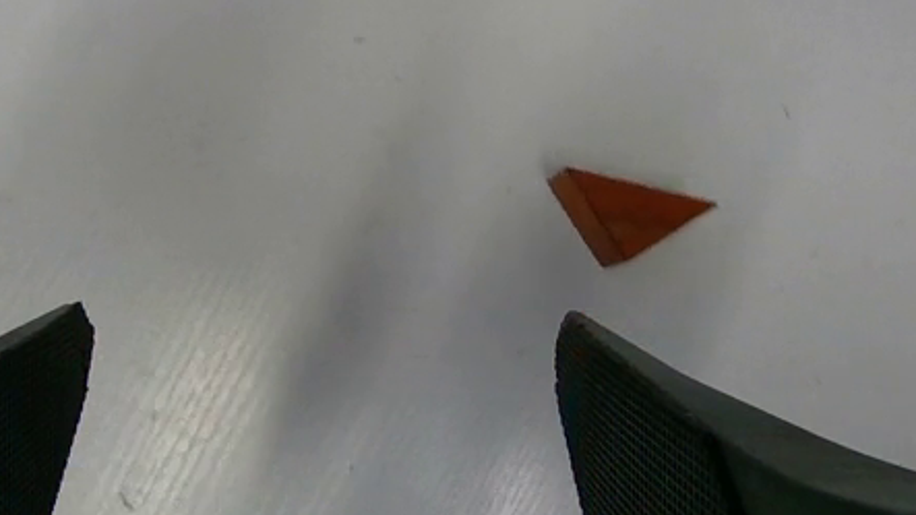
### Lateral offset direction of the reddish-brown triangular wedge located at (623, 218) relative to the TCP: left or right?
Should be right.

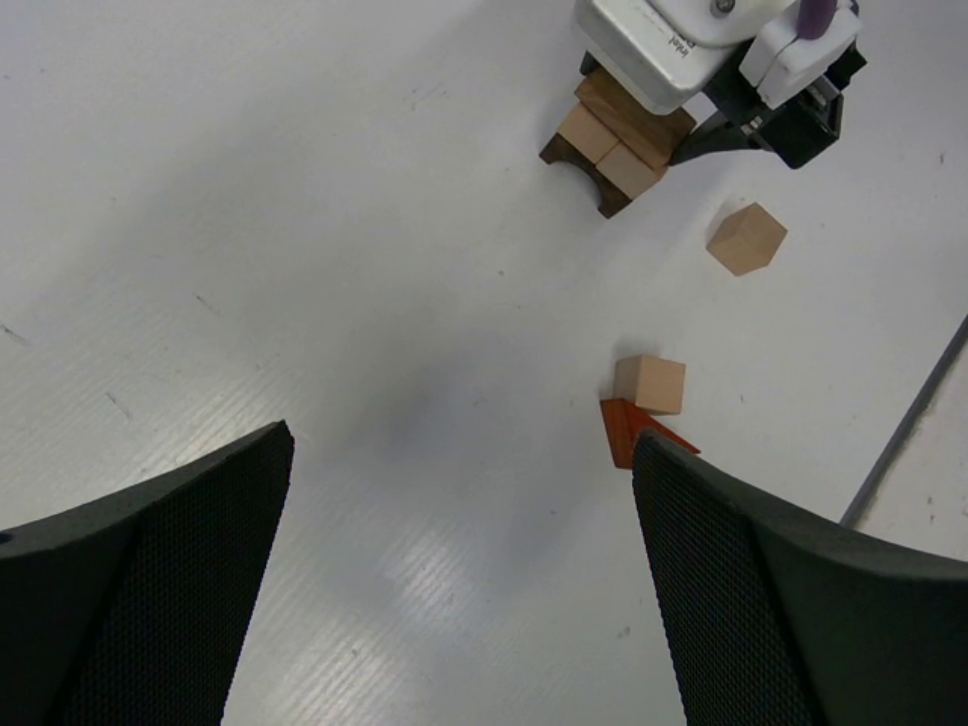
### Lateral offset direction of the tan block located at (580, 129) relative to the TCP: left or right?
Should be right.

